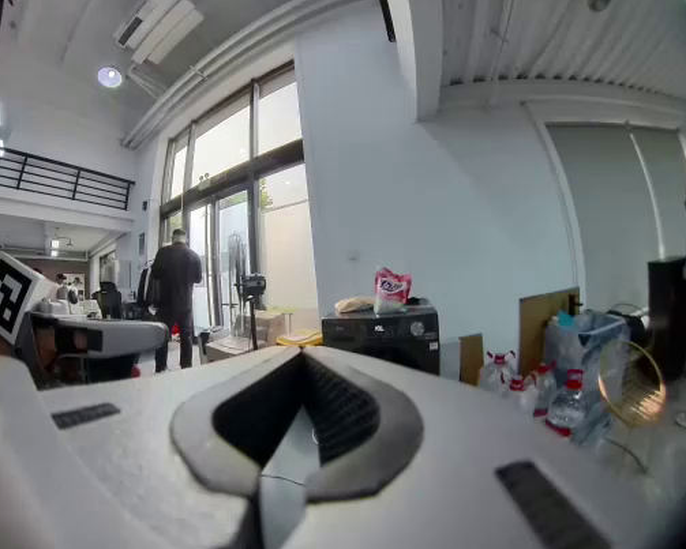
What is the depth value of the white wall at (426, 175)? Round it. 1.7 m
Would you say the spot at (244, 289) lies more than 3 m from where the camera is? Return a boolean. False
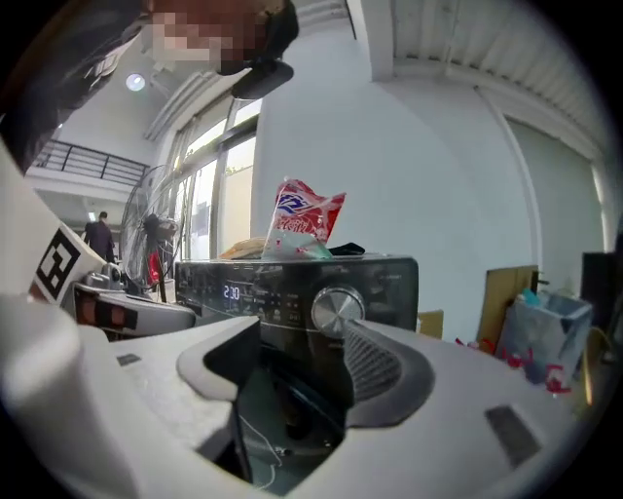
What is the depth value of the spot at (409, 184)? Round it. 0.8 m
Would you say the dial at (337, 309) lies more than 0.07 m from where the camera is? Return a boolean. True
